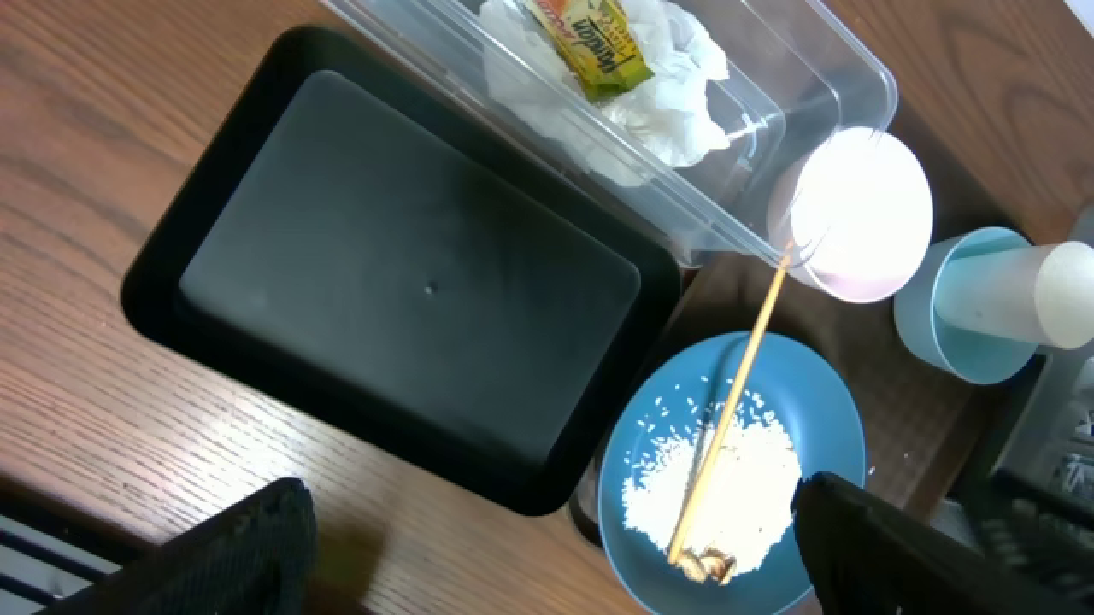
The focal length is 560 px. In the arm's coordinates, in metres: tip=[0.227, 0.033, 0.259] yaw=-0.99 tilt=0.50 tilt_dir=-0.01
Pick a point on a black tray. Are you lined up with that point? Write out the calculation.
Black tray: pixel (411, 282)
Where the gripper would land: (425, 340)
Offset right in the picture ~ -0.009 m
Offset up in the picture ~ 0.037 m
Picture right, in the arm's axes = (cos(yaw), sin(yaw)) = (cos(-0.99), sin(-0.99)) = (0.549, -0.836)
Picture up, in the arm's axes = (-sin(yaw), cos(yaw)) = (0.836, 0.549)
Move = offset right * picture right + offset up * picture up = -0.009 * (0.549, -0.836) + 0.037 * (0.836, 0.549) = (0.026, 0.028) m
New position = tip + move = (0.227, 0.033) + (0.026, 0.028) = (0.253, 0.061) m
Distance to move = sqrt(0.026**2 + 0.028**2) = 0.038 m
Lined up (within 0.02 m)? 0.038 >= 0.02, so no
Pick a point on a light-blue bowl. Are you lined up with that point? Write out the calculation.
Light-blue bowl: pixel (920, 315)
Where the gripper would land: (425, 340)
Offset right in the picture ~ 0.365 m
Offset up in the picture ~ 0.017 m
Picture right, in the arm's axes = (cos(yaw), sin(yaw)) = (cos(-0.99), sin(-0.99)) = (0.549, -0.836)
Picture up, in the arm's axes = (-sin(yaw), cos(yaw)) = (0.836, 0.549)
Move = offset right * picture right + offset up * picture up = 0.365 * (0.549, -0.836) + 0.017 * (0.836, 0.549) = (0.215, -0.296) m
New position = tip + move = (0.227, 0.033) + (0.215, -0.296) = (0.442, -0.263) m
Distance to move = sqrt(0.215**2 + (-0.296)**2) = 0.366 m
Lined up (within 0.02 m)? 0.366 >= 0.02, so no
